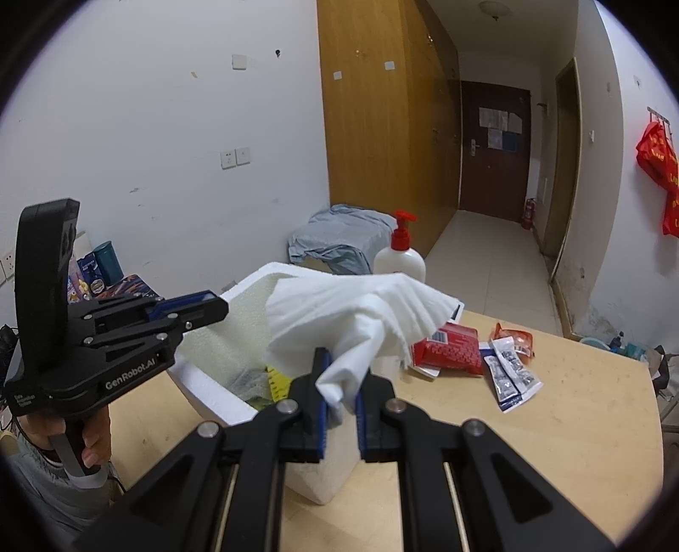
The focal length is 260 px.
How far does the white tissue seen at column 352, row 314 lie from the point of view of this shot?
Answer: 10.3 centimeters.
How far is point column 250, row 333 from where the picture was taken?
Answer: 27.8 centimeters.
Can you tell if point column 333, row 291 is closer to the camera than point column 218, row 254?
Answer: Yes.
From this vantage point, how far off is point column 402, row 102?
Answer: 117.9 centimeters.
Could you tell me how far apart point column 321, row 192 and the white tissue seen at column 352, row 314 really are?
Answer: 172.8 centimeters.
As seen in the photo, which lies farther from the camera: point column 404, row 85 or point column 321, row 192?
Answer: Point column 321, row 192.
